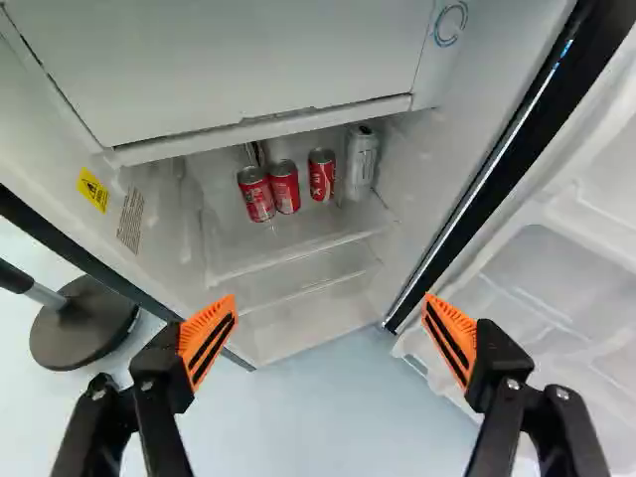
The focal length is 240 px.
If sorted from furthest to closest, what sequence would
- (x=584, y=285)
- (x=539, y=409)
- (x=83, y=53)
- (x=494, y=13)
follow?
(x=584, y=285) → (x=494, y=13) → (x=83, y=53) → (x=539, y=409)

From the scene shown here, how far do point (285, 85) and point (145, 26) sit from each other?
4.40 inches

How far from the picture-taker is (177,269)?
315 millimetres

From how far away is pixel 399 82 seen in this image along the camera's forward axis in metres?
0.272

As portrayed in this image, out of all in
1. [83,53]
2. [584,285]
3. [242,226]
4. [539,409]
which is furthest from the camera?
[242,226]

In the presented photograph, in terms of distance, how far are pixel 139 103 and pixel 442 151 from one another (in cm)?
35.1

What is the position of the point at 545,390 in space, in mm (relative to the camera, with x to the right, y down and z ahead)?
(99, 64, 105)

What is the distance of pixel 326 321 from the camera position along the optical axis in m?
0.751

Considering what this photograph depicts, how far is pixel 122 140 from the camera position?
8.39 inches

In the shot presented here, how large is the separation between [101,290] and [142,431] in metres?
0.880

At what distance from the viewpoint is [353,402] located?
63.0 cm

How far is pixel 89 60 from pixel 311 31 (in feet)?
0.561

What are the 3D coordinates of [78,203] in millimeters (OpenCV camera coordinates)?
(-192, -35, 177)

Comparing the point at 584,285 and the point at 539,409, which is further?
the point at 584,285

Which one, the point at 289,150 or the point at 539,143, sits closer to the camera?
the point at 539,143

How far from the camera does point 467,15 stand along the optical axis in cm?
23.9

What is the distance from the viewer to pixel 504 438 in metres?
0.083

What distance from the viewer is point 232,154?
537 millimetres

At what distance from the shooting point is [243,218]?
657 millimetres

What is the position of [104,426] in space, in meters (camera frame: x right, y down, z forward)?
(-0.090, 0.072, 0.092)

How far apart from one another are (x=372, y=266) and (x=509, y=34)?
491mm

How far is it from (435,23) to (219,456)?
0.881 m
